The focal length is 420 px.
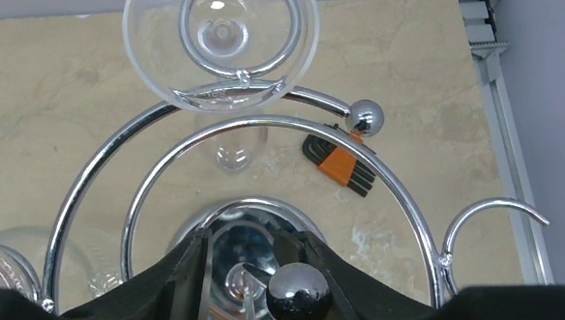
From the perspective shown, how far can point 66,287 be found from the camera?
361mm

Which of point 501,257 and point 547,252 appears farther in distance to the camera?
point 547,252

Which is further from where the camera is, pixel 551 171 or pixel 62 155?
pixel 551 171

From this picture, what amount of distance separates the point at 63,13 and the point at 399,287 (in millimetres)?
427

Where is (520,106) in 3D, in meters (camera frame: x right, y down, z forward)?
(0.265, -0.059, 0.480)

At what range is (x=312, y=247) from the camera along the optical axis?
11.4 centimetres

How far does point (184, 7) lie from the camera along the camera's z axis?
143 millimetres

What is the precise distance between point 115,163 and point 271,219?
0.156 m

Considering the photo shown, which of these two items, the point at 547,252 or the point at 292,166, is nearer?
the point at 292,166

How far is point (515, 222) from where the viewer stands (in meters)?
0.440

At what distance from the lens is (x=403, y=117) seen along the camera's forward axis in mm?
434

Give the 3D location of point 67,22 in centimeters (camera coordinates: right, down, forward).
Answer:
(-22.0, -14.0, 41.1)

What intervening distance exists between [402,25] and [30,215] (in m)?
0.418

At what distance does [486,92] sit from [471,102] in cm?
3.8

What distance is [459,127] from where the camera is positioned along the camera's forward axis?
439 mm

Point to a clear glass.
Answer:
[222, 21]

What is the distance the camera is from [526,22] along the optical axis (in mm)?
466

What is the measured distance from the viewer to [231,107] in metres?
0.147
